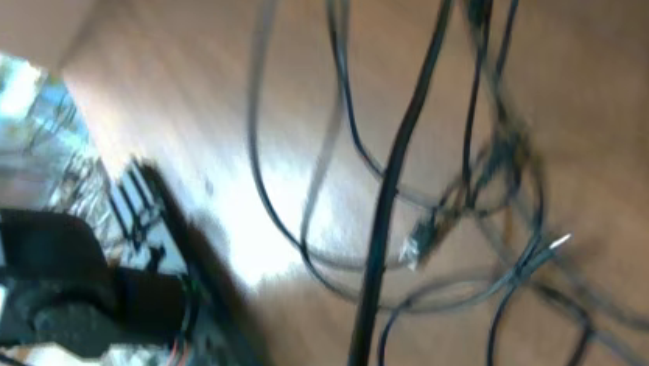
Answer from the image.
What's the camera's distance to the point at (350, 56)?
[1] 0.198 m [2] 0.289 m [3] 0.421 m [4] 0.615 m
3
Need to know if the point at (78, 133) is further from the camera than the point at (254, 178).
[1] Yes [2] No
1
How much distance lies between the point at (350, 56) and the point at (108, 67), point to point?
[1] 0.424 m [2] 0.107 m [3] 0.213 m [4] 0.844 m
1
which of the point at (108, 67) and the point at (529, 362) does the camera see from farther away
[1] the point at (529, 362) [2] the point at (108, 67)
2
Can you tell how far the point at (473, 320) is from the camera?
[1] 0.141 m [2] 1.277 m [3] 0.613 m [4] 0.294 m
4
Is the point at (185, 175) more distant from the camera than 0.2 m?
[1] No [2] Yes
2
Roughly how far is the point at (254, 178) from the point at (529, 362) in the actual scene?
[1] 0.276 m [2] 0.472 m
1
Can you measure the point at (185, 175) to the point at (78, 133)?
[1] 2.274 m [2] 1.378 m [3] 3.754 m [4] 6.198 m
1
